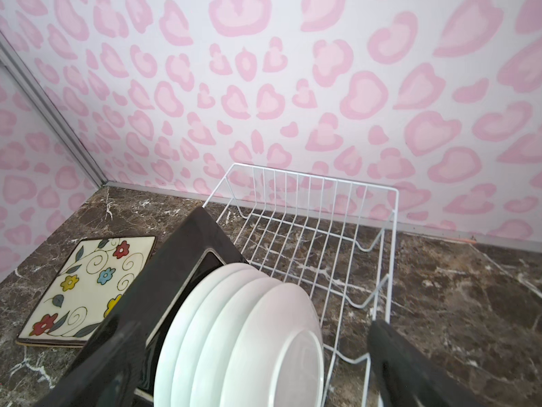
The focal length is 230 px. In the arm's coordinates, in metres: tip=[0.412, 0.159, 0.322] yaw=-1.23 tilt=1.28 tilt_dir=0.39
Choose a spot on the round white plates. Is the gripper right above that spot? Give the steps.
Round white plates: pixel (248, 334)
Going straight down, the gripper lands: below the image
Error right in the image ≈ -0.029 m
Error up in the image ≈ 0.045 m
Image right, in the arm's axes = (cos(yaw), sin(yaw)) = (cos(-1.23), sin(-1.23)) = (0.334, -0.942)
Image up, in the arm's axes = (-sin(yaw), cos(yaw)) = (0.942, 0.334)
Move = error right × image right + error up × image up = -0.029 × (0.334, -0.942) + 0.045 × (0.942, 0.334) = (0.033, 0.042) m
Goal = tip + move = (0.412, 0.159) + (0.033, 0.042) = (0.445, 0.201) m
Distance to move = √(0.033² + 0.042²) = 0.053 m
Lined up (within 0.02 m)? 0.053 ≥ 0.02, so no
